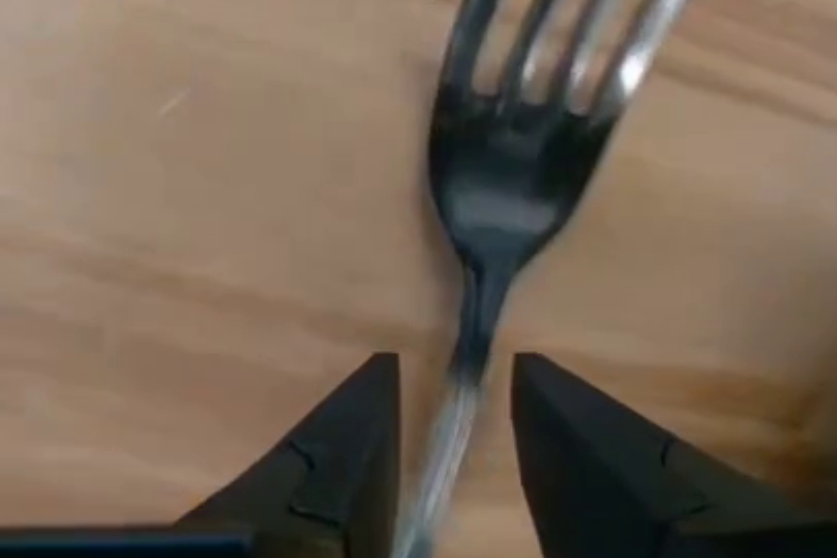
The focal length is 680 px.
tool tip to the fork at (497,201) along axis: 6mm
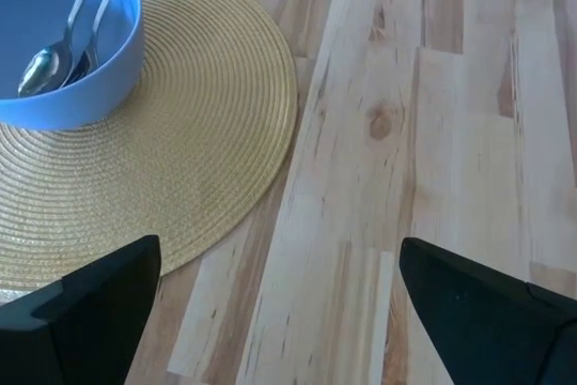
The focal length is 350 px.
tool tip to the spoon at (45,68) along axis: 195mm
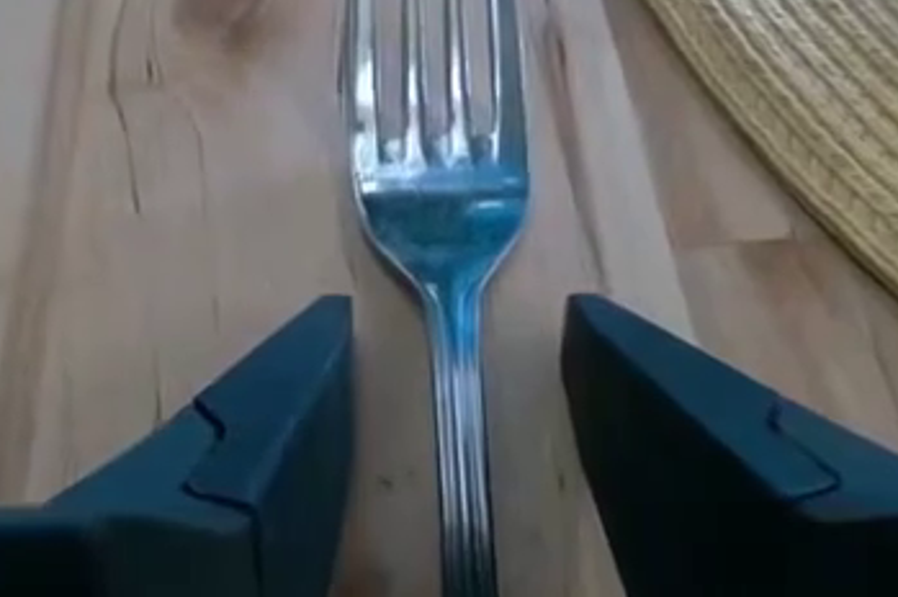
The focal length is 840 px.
tool tip to the silver fork at (443,204) along axis: 12mm
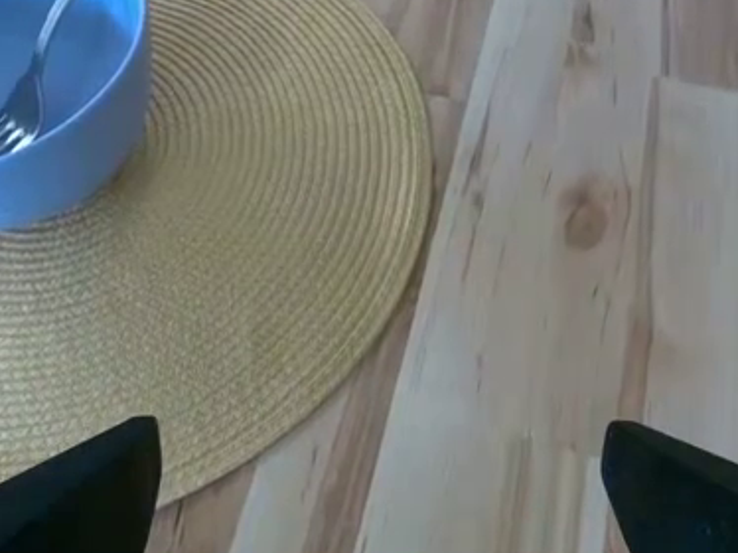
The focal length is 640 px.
tool tip to the fork at (16,101) along axis: 231mm
